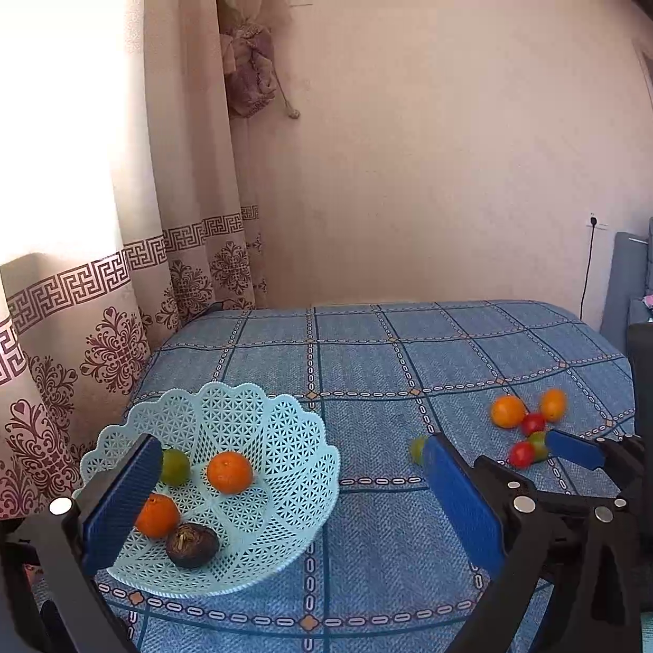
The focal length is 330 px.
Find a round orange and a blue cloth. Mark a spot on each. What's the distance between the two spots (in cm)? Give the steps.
Round orange: at (230, 470), depth: about 25.4 cm
Blue cloth: at (382, 590), depth: about 17.8 cm
Difference across the image: about 13.6 cm
Depth difference = 25.4 - 17.8 = 7.6 cm
Straight-line distance = sqrt(difference across the image^2 + depth difference^2) = sqrt(13.6^2 + 7.6^2) = 15.6 cm
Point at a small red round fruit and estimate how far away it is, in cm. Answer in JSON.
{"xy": [523, 454], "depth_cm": 24.2}
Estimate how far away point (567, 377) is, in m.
0.338
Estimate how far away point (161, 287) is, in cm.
54.6
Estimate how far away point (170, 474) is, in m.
0.263
